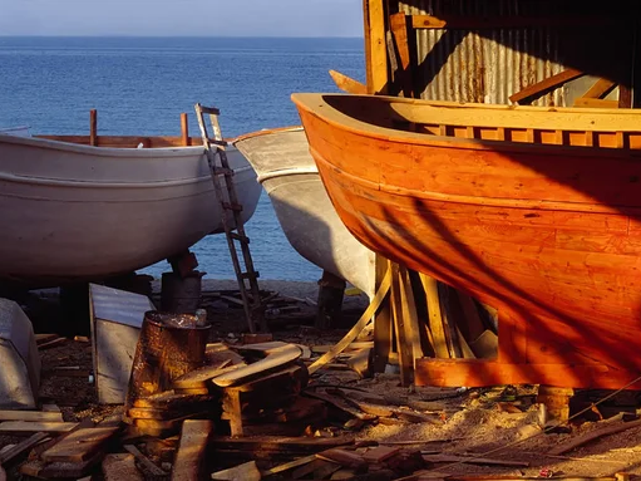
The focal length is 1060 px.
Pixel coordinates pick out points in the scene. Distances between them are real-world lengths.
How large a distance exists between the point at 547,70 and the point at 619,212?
10.5 feet

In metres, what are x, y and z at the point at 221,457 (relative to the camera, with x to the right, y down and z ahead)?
(-0.63, 1.39, 6.78)

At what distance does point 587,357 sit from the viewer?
292 inches

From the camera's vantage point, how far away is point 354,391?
8.37 m

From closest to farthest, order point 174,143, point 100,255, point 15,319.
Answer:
point 15,319
point 100,255
point 174,143

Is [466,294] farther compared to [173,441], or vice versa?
[466,294]

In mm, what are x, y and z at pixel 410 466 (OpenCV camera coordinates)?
(549, 1372, 6467)

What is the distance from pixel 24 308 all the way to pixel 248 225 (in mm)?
16000

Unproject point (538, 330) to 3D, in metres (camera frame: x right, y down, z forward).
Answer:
(1.53, 0.63, 7.48)

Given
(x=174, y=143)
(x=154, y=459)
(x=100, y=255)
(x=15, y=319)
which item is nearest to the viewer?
(x=154, y=459)

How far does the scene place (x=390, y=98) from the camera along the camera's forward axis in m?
8.66

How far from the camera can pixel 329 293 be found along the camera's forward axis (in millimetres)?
12269

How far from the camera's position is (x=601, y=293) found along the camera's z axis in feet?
22.9

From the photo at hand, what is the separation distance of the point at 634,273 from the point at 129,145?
1029 cm

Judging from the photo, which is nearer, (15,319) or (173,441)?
(173,441)

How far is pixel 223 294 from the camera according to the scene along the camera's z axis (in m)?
14.3

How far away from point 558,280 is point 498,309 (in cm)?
72

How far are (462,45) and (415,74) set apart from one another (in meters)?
0.49

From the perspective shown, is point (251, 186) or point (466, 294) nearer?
point (466, 294)

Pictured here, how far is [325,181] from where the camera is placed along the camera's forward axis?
28.0ft

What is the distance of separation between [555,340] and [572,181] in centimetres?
140

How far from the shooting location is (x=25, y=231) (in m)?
10.9

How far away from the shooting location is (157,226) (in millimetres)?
13048
